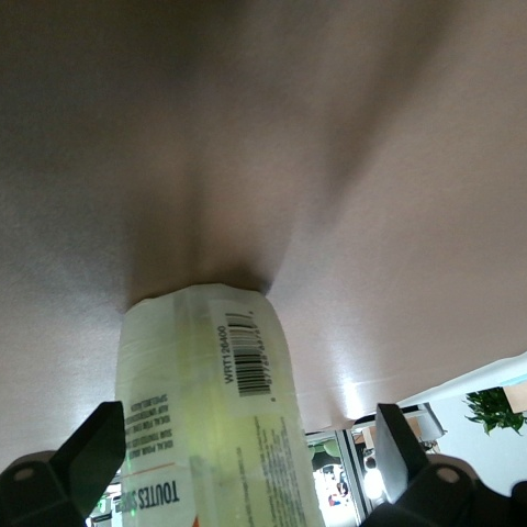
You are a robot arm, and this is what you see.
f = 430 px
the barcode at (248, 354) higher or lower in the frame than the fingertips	higher
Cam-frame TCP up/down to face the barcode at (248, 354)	up
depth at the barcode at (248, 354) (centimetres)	15.6
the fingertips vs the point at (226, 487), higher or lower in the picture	higher
